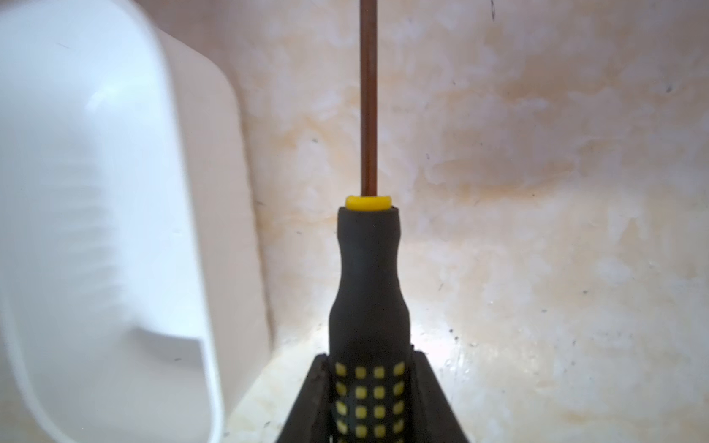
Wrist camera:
closer to camera: the bench near (x=574, y=188) or the screwdriver near (x=370, y=284)?
The screwdriver.
Is the bin near (x=91, y=188) or the surface at (x=452, y=381) the nearer one?
The surface at (x=452, y=381).
How far does the camera sit from the surface at (x=88, y=316) (cm)?
About 22 centimetres.
I'd like the distance from the camera to the surface at (x=490, y=186). Answer in cm.
About 15 centimetres.
Roughly how far is the surface at (x=78, y=41) from the bin near (x=91, y=188) in the actual scene (cm)?
About 10 centimetres.
How far is the surface at (x=330, y=146) from where the picture was taken (cm)?
About 18 centimetres.
